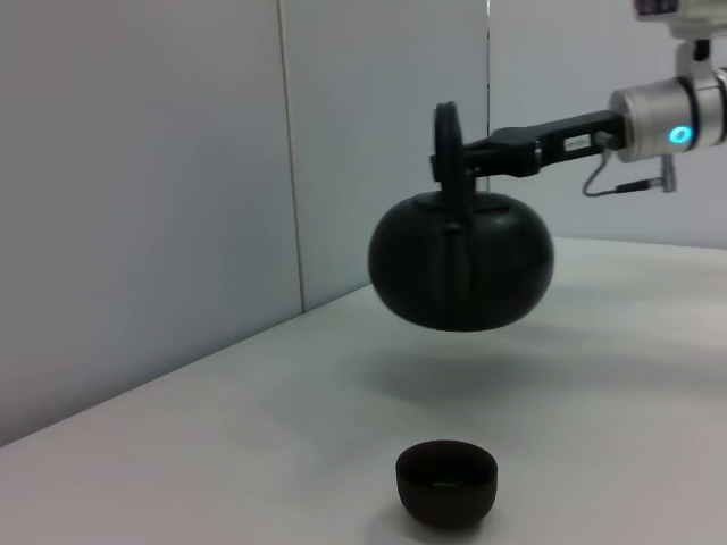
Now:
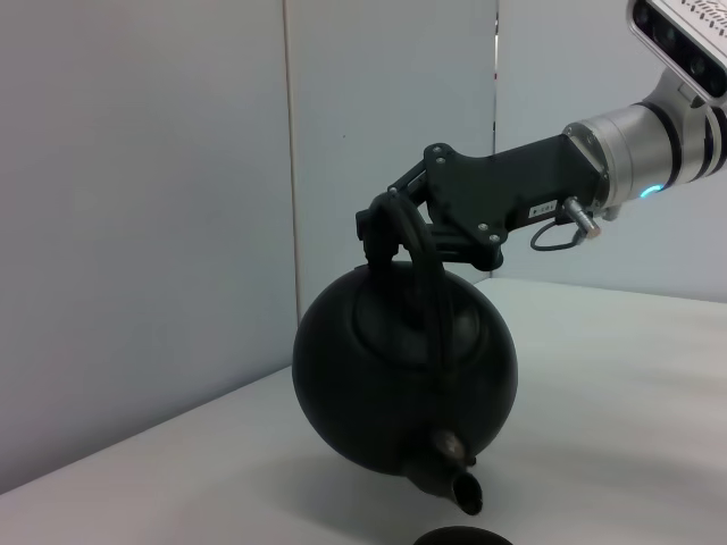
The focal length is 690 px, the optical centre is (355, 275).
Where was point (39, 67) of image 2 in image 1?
[48, 35]
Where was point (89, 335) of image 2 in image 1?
[107, 287]
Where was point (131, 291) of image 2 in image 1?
[143, 246]
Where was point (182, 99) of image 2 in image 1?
[183, 62]
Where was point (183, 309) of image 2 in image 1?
[193, 263]
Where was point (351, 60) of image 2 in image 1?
[345, 20]
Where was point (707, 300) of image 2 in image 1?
[699, 244]
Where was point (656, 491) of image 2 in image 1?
[633, 410]
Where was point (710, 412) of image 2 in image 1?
[691, 343]
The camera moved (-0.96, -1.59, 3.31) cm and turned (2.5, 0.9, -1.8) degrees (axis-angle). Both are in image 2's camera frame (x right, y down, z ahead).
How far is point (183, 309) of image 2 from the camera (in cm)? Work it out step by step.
Same point in image 1: (193, 263)
Lens distortion: small
Without the rotation = (193, 263) rotated by (-2.5, -0.9, 1.8) degrees = (182, 288)
Parallax in y = 288 - 309 = -21 px
Pixels from centre = 288 - 275 = 13 px
Depth = (focal length · move down - pixels from centre · move ahead) / parallax = (690 · (-1.59) - 13 · 3.31) / (-21) = (-1097.1 - 43.03) / (-21) = -1140.13 / (-21) = 54.3 cm
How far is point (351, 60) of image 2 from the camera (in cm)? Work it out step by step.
Same point in image 1: (345, 20)
Lens distortion: small
Without the rotation = (345, 20) rotated by (-2.5, -0.9, 1.8) degrees = (342, 53)
Parallax in x = 342 - 351 = -9 px, too small to triangulate
Estimated depth ≈ 66.7 cm
